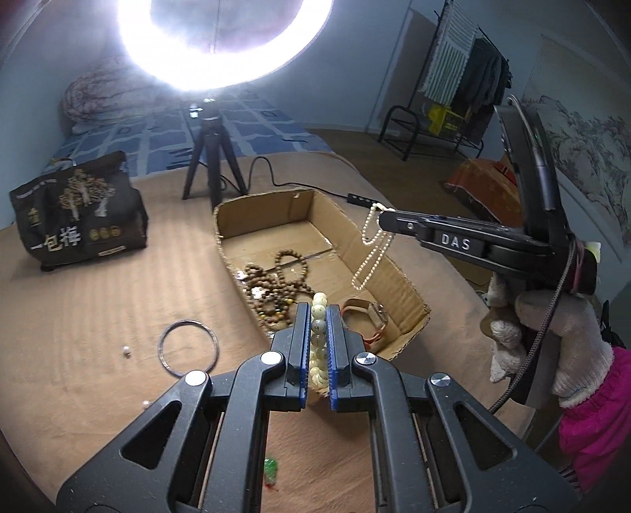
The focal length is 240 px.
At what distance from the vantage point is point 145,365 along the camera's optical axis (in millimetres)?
190

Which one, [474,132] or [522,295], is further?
[474,132]

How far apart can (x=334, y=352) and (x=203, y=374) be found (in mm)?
48

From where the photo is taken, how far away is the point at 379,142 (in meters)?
1.870

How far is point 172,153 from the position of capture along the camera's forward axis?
0.517 meters

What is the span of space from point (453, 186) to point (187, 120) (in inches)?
63.72

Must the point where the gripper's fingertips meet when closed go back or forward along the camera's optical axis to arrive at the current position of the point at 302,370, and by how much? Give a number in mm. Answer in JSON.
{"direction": "back", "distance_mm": 54}

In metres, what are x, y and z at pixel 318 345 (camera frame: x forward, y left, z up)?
(0.113, -0.001, -0.048)

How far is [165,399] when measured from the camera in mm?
52

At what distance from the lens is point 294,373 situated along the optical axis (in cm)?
7.5

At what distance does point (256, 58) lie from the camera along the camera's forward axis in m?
0.223

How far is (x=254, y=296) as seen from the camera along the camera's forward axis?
0.280m

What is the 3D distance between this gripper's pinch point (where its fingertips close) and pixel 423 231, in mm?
77

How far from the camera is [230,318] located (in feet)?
0.855

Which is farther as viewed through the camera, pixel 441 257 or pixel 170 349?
pixel 441 257

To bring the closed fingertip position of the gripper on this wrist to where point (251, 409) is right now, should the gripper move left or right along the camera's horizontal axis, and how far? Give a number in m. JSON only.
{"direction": "left", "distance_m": 0.018}

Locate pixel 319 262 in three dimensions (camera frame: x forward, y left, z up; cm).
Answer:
(34.6, -0.5, -2.0)

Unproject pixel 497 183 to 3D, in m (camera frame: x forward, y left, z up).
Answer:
(1.181, -1.150, 0.414)

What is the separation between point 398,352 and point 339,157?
556 mm

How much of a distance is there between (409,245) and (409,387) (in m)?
0.394

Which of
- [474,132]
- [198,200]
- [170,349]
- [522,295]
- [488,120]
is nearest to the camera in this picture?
[522,295]

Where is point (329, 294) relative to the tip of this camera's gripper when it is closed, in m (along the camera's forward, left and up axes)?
(0.180, -0.018, -0.025)

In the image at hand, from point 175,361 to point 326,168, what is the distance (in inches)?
20.26

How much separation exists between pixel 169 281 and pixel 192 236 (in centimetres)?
8.6

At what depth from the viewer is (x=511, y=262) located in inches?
3.66

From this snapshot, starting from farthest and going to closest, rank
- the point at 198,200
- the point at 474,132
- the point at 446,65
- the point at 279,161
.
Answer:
the point at 474,132
the point at 446,65
the point at 279,161
the point at 198,200

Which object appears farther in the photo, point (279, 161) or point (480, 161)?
point (480, 161)
